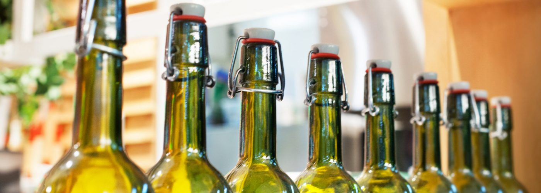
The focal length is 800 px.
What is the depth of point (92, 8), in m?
0.571
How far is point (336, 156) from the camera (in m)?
0.747
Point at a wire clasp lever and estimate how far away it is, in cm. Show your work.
Position in the image: (242, 70)
Edge pixels: (228, 73), (285, 77)
Size in pixels = √((285 − 228)² + (77 − 73)²) = 57 px
Real size ≈ 4.9 cm
Distance = focal length × real size ÷ size in pixels = 800 × 4.9 ÷ 57 = 68.8 cm
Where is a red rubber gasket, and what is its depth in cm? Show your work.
Position in the image: (258, 41)
Edge pixels: (242, 40), (275, 43)
Size in pixels = √((275 − 242)² + (43 − 40)²) = 33 px
Real size ≈ 2.8 cm
Distance = focal length × real size ÷ size in pixels = 800 × 2.8 ÷ 33 = 67.9 cm
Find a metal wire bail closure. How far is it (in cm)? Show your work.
Position in the image: (169, 54)
Edge pixels: (169, 13), (208, 87)
Size in pixels = √((208 − 169)² + (87 − 13)²) = 84 px
Real size ≈ 6.5 cm
Distance = focal length × real size ÷ size in pixels = 800 × 6.5 ÷ 84 = 61.9 cm
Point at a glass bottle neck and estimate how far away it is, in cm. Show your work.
Position in the image: (187, 91)
Edge pixels: (183, 153), (191, 21)
Size in pixels = √((191 − 183)² + (153 − 21)²) = 132 px
Real size ≈ 10.7 cm
Distance = focal length × real size ÷ size in pixels = 800 × 10.7 ÷ 132 = 64.8 cm
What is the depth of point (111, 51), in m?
0.582
